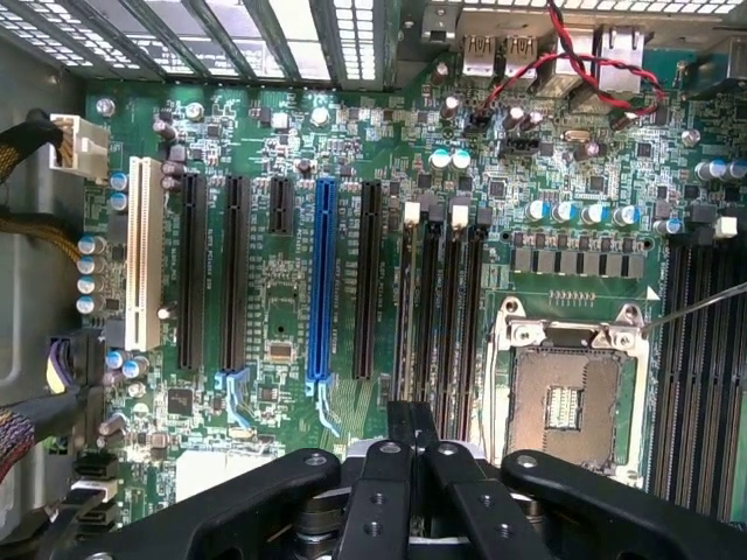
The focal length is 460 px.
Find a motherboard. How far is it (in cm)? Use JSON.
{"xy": [309, 259], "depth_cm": 21.6}
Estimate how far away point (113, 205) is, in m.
0.206
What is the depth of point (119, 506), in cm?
22.3
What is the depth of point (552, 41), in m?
0.189
